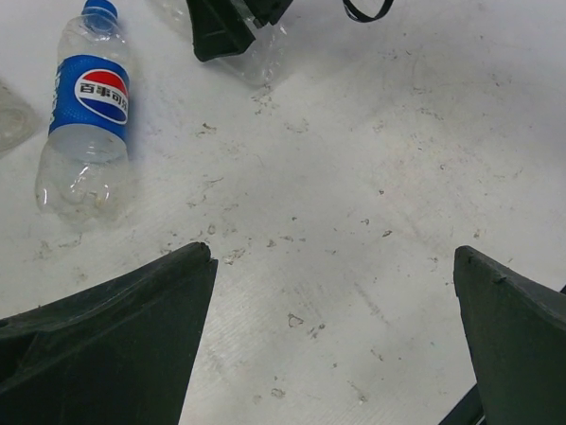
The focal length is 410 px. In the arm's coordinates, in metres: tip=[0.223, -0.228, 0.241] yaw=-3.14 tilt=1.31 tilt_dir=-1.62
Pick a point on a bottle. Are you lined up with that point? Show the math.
Bottle: at (83, 177)
Going straight down, the gripper lands at: (286, 329)
Error right in the image ≈ -0.185 m
Error up in the image ≈ 0.116 m
Image right, in the arm's axes = (cos(yaw), sin(yaw)) = (cos(-3.14), sin(-3.14)) = (-1.000, -0.002)
Image up, in the arm's axes = (-sin(yaw), cos(yaw)) = (0.002, -1.000)
Move = error right × image right + error up × image up = -0.185 × (-1.000, -0.002) + 0.116 × (0.002, -1.000) = (0.185, -0.116) m
Target = tip + move = (0.223, -0.228) + (0.185, -0.116) = (0.408, -0.344) m
Length of the move = √(0.185² + (-0.116)²) = 0.218 m
Lined up (within 0.02 m)? 0.218 ≥ 0.02, so no
